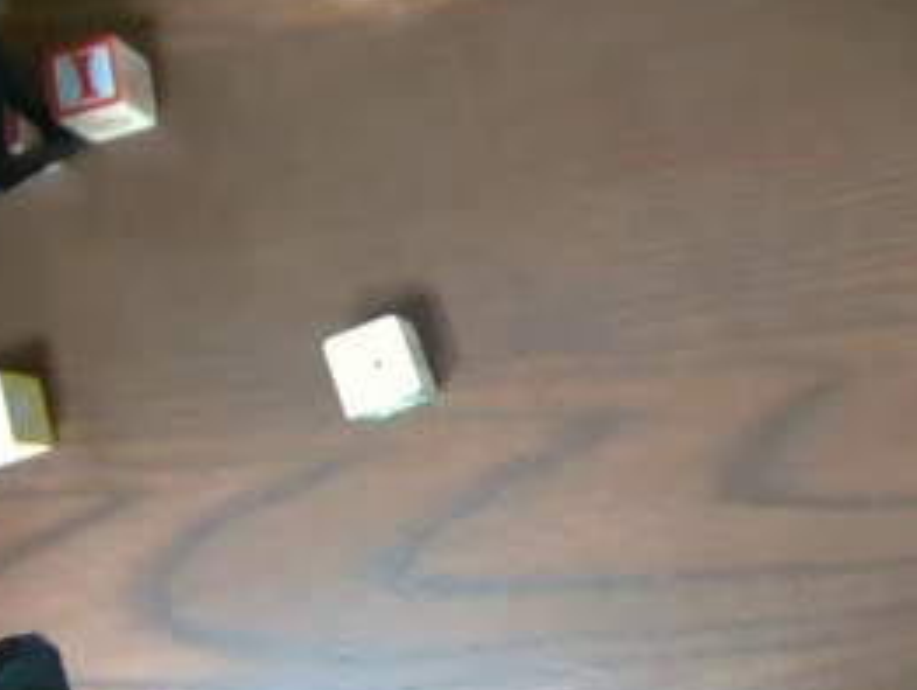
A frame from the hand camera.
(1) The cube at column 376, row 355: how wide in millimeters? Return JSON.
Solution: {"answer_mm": 34}
